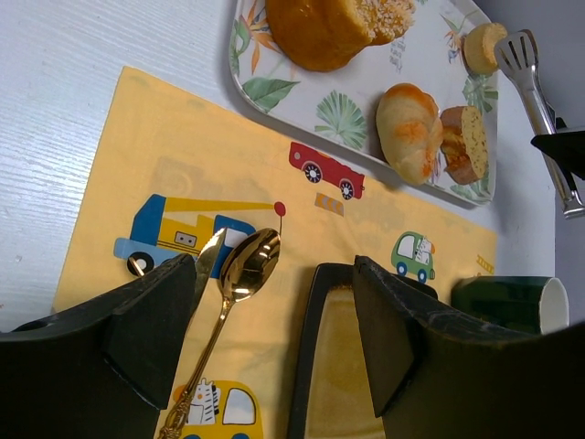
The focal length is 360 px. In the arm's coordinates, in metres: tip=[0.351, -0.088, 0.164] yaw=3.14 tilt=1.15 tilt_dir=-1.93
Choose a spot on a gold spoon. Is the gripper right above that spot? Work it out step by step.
Gold spoon: pixel (250, 262)
Going straight down, the gripper lands at: (159, 267)
Offset right in the image: about 0.060 m
Offset up in the image: about 0.004 m
Image right, in the arm's axes = (cos(yaw), sin(yaw)) = (cos(3.14), sin(3.14)) = (-1.000, 0.002)
Image up, in the arm's axes = (-sin(yaw), cos(yaw)) = (-0.002, -1.000)
Move = offset right * image right + offset up * image up = 0.060 * (-1.000, 0.002) + 0.004 * (-0.002, -1.000) = (-0.060, -0.004) m
Goal = tip + move = (0.351, -0.088) + (-0.060, -0.004) = (0.291, -0.092) m
Distance to move = sqrt((-0.060)^2 + (-0.004)^2) = 0.060 m
Lined up (within 0.02 m)? 0.060 >= 0.02, so no
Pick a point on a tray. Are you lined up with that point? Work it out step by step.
Tray: pixel (332, 105)
Going straight down, the gripper lands at: (159, 267)
Offset right in the image: about 0.164 m
Offset up in the image: about 0.168 m
Image right, in the arm's axes = (cos(yaw), sin(yaw)) = (cos(3.14), sin(3.14)) = (-1.000, 0.002)
Image up, in the arm's axes = (-sin(yaw), cos(yaw)) = (-0.002, -1.000)
Move = offset right * image right + offset up * image up = 0.164 * (-1.000, 0.002) + 0.168 * (-0.002, -1.000) = (-0.164, -0.168) m
Goal = tip + move = (0.351, -0.088) + (-0.164, -0.168) = (0.187, -0.256) m
Distance to move = sqrt((-0.164)^2 + (-0.168)^2) = 0.235 m
Lined up (within 0.02 m)? 0.235 >= 0.02, so no
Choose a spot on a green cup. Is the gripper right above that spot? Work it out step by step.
Green cup: pixel (531, 304)
Going straight down, the gripper lands at: (159, 267)
Offset right in the image: about 0.375 m
Offset up in the image: about -0.038 m
Image right, in the arm's axes = (cos(yaw), sin(yaw)) = (cos(3.14), sin(3.14)) = (-1.000, 0.002)
Image up, in the arm's axes = (-sin(yaw), cos(yaw)) = (-0.002, -1.000)
Move = offset right * image right + offset up * image up = 0.375 * (-1.000, 0.002) + (-0.038) * (-0.002, -1.000) = (-0.375, 0.039) m
Goal = tip + move = (0.351, -0.088) + (-0.375, 0.039) = (-0.024, -0.049) m
Distance to move = sqrt((-0.375)^2 + 0.039^2) = 0.377 m
Lined up (within 0.02 m)? 0.377 >= 0.02, so no
